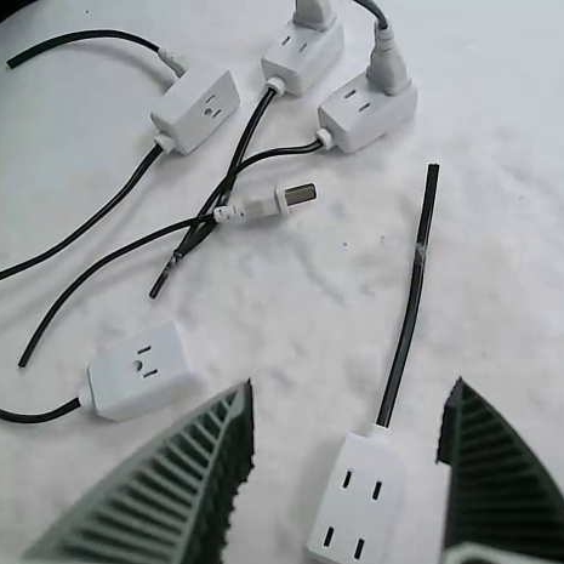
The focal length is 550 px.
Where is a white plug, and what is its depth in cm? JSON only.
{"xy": [362, 500], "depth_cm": 20.5}
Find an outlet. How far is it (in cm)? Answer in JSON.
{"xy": [302, 53], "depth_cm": 26.1}
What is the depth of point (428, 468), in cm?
20.8
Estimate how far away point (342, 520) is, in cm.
20.0
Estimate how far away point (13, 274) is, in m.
0.267
